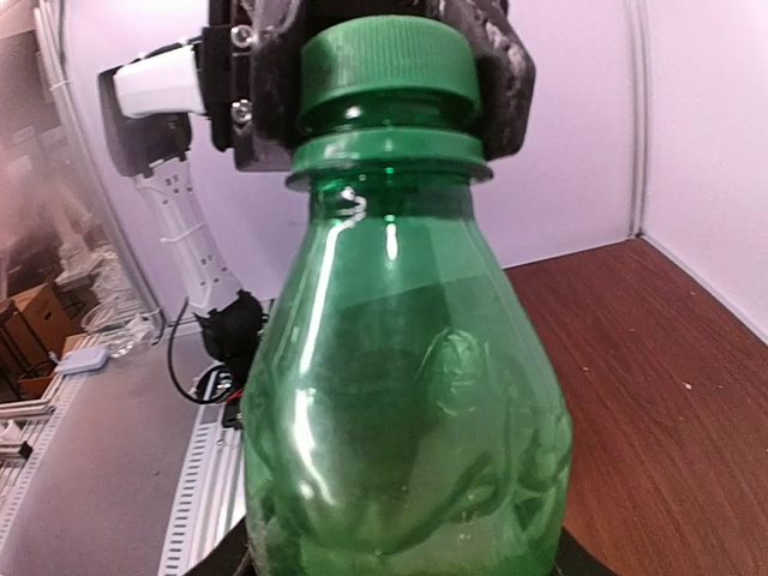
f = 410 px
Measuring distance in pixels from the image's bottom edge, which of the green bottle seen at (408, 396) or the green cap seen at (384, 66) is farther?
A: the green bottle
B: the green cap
B: the green cap
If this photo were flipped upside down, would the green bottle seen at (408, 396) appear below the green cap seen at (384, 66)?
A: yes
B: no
B: no
